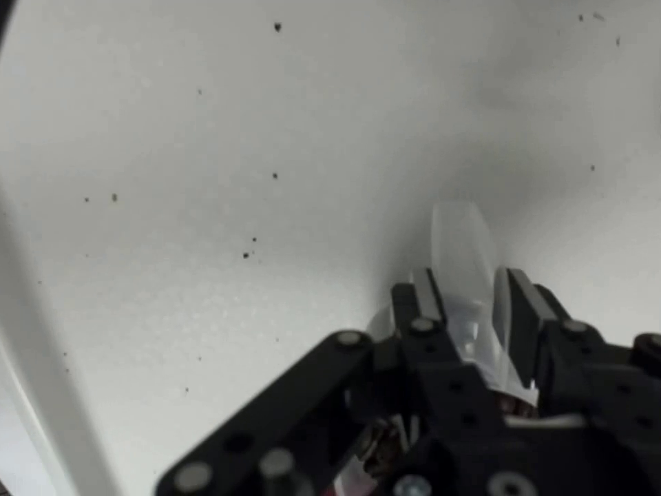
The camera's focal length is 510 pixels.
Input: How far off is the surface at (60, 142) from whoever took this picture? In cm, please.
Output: 25.6 centimeters
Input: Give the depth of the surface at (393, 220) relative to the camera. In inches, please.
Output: 10.1 inches
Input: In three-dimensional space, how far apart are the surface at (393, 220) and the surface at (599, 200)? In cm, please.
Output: 10.4 centimeters
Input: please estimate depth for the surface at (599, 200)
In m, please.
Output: 0.244 meters
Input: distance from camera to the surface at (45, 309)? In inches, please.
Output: 11.7 inches
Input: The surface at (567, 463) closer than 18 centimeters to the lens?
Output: yes
